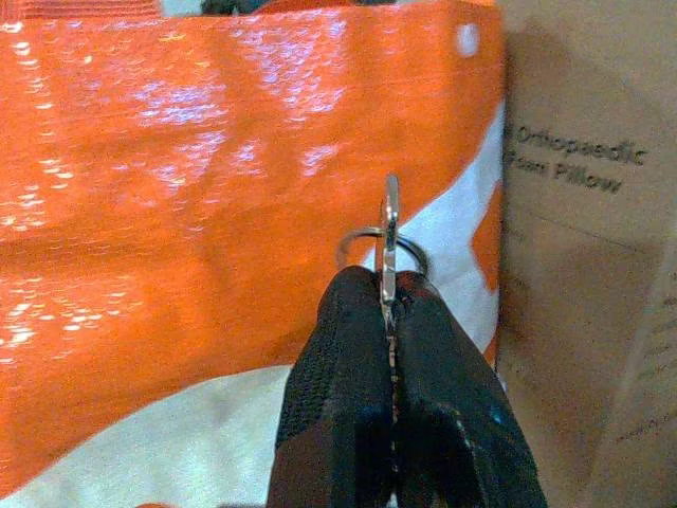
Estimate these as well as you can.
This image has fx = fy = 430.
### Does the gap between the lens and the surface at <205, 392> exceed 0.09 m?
yes

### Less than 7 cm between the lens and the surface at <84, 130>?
no

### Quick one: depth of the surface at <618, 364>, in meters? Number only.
0.214

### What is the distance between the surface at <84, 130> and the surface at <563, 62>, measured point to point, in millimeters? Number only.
198

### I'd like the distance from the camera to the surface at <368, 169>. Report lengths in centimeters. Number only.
15.7

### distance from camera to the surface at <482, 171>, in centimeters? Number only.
19.7

